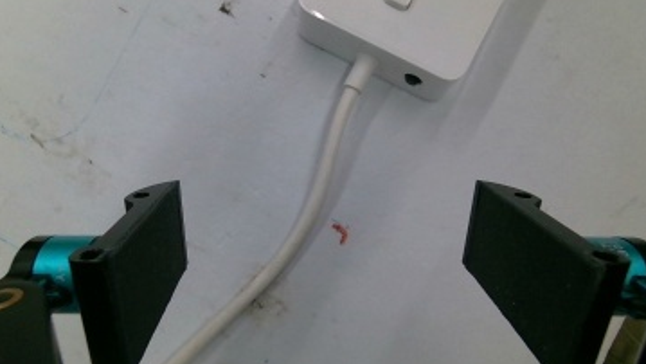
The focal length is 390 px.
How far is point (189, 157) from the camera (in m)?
0.209
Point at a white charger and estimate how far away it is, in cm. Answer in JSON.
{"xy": [416, 24], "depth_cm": 17.8}
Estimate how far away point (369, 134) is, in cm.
20.6
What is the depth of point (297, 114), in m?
0.208
